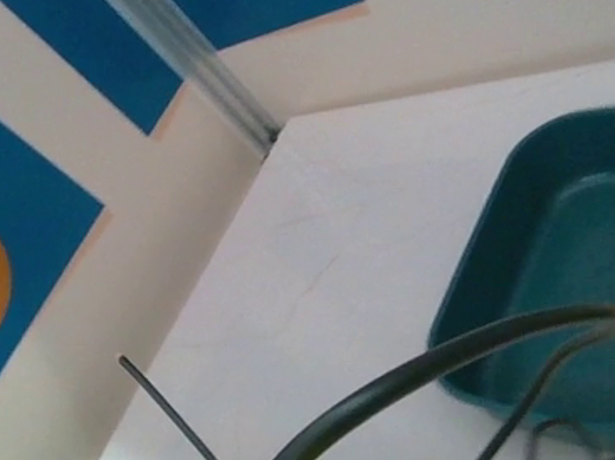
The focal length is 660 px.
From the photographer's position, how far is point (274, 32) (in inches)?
31.25

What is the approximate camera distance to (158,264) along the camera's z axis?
84.4cm

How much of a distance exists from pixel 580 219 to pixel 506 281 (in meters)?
0.076

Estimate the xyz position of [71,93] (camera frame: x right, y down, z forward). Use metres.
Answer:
(-0.277, -0.160, 0.761)

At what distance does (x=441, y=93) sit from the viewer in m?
0.748

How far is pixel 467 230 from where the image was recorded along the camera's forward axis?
0.600 metres

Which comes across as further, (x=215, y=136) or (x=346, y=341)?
(x=215, y=136)

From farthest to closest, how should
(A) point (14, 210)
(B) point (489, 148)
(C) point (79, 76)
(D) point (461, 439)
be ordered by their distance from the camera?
(C) point (79, 76) → (A) point (14, 210) → (B) point (489, 148) → (D) point (461, 439)

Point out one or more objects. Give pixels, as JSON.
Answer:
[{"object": "black wire", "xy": [417, 371]}]

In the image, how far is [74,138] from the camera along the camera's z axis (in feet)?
2.504

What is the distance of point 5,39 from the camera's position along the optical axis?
70.6 centimetres

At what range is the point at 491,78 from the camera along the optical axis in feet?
2.349

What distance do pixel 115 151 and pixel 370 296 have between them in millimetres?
381

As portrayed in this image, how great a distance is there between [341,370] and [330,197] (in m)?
0.232

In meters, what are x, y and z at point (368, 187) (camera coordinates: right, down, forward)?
(0.064, -0.045, 0.721)

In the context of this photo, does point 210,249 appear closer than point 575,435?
No

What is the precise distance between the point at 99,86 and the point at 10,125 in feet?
0.409

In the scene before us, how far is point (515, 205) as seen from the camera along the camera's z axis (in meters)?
0.529
